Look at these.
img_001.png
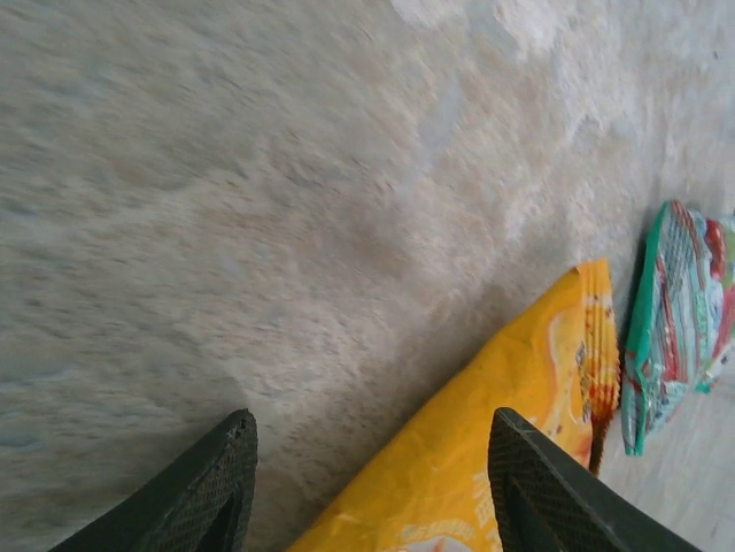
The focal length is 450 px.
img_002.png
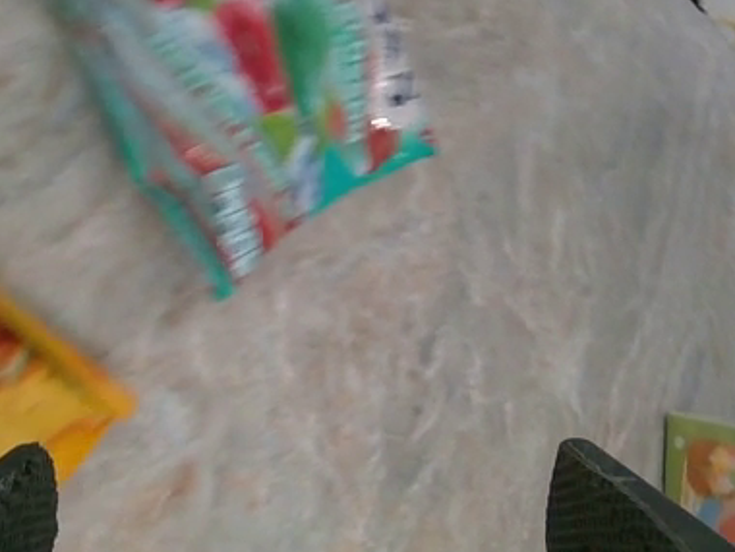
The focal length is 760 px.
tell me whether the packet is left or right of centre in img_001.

right

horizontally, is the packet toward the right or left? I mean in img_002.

left

